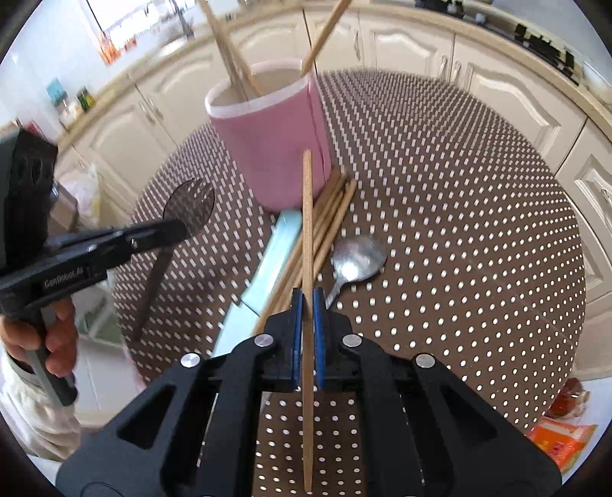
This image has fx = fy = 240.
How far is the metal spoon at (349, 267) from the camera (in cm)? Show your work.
Real size ≈ 3.5 cm
Opposite edges: (334, 245), (359, 282)
Apparent size = √((359 − 334)² + (282 − 245)²) = 45 px
Distance = focal length × real size ÷ apparent size = 240 × 3.5 ÷ 45 = 18.7 cm
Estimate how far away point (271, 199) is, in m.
0.198
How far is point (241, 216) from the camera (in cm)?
21.8
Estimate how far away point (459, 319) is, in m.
0.138
